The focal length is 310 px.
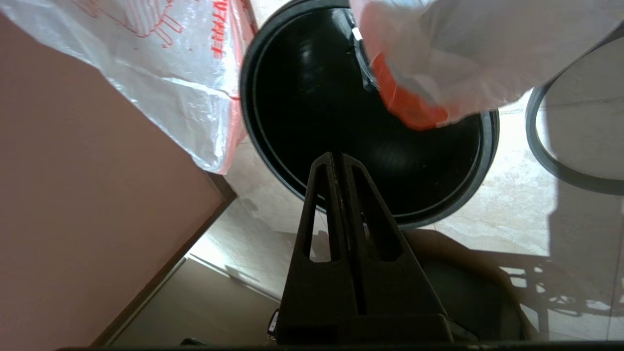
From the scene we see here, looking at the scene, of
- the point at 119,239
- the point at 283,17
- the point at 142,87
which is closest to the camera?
the point at 283,17

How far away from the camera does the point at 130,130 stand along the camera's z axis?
781mm

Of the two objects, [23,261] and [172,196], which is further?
[172,196]

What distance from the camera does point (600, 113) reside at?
0.425 metres

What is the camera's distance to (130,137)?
781mm

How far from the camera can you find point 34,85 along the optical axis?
628 mm

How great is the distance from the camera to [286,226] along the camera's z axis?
1.009m

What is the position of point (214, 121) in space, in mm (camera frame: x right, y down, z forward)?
(-187, -110, 608)

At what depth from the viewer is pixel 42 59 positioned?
63.8 cm

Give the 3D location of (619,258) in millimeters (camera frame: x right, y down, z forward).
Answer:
(541, 141, 538)

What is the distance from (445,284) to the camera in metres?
0.680

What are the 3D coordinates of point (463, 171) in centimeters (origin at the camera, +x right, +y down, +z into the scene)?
(15.5, -0.6, 31.6)

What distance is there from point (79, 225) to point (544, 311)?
106.2 centimetres

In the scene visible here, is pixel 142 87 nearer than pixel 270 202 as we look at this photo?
Yes

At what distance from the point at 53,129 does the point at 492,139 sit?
800 millimetres

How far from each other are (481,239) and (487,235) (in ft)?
0.059

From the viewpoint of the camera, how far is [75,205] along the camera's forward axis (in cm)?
68.8

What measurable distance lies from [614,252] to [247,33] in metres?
0.753

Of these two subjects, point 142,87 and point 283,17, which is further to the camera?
point 142,87

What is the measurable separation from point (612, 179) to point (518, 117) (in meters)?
0.167

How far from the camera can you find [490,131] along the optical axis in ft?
0.823

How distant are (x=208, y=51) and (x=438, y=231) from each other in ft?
2.012

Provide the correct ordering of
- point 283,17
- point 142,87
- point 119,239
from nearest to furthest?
point 283,17 < point 142,87 < point 119,239
